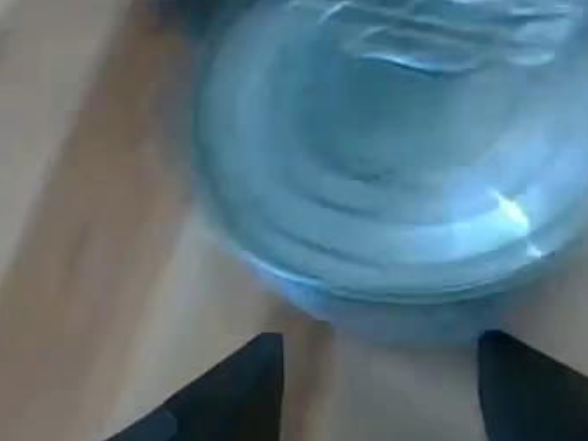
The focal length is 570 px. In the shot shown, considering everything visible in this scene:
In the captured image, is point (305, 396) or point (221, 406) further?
point (305, 396)

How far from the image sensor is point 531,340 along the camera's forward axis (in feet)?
0.35

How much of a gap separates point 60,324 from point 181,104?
0.208 ft

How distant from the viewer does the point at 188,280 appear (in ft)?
0.43

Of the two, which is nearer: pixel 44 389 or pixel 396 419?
pixel 396 419

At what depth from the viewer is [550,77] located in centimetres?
12.3

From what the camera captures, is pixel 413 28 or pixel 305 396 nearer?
pixel 305 396

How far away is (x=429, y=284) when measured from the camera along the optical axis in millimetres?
110

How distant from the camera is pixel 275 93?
142 millimetres

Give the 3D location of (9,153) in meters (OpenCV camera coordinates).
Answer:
(-0.078, -0.018, 0.163)

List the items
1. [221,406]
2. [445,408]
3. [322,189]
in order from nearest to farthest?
1. [221,406]
2. [445,408]
3. [322,189]

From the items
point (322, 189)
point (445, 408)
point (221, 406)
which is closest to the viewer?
point (221, 406)

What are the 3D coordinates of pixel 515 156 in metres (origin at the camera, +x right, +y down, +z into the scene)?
(0.047, -0.014, 0.119)

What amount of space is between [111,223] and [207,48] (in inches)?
2.11

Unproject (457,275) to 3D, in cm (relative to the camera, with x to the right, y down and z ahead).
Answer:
(3.3, 1.1, 11.0)

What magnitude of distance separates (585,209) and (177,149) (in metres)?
0.10

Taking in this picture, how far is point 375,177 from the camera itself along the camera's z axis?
4.90 inches

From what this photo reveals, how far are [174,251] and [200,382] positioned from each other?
0.195 ft

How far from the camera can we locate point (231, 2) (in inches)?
6.44

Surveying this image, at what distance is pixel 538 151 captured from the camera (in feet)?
0.39

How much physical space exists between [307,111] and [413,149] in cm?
2.8

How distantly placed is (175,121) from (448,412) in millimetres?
99

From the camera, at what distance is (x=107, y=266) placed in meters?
0.14
